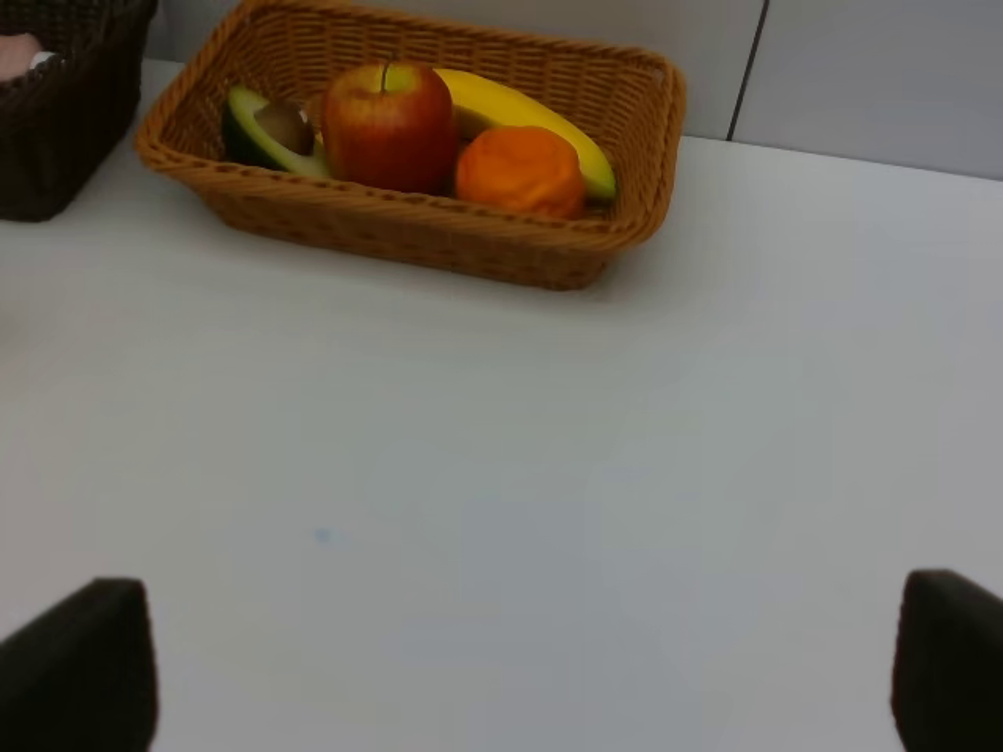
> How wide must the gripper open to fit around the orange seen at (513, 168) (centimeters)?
7.0 cm
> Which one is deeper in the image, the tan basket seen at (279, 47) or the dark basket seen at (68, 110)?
the tan basket
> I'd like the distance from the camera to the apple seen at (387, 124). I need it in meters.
0.525 m
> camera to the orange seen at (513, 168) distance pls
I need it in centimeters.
52.6 cm
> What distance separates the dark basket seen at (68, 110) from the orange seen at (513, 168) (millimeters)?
253 mm
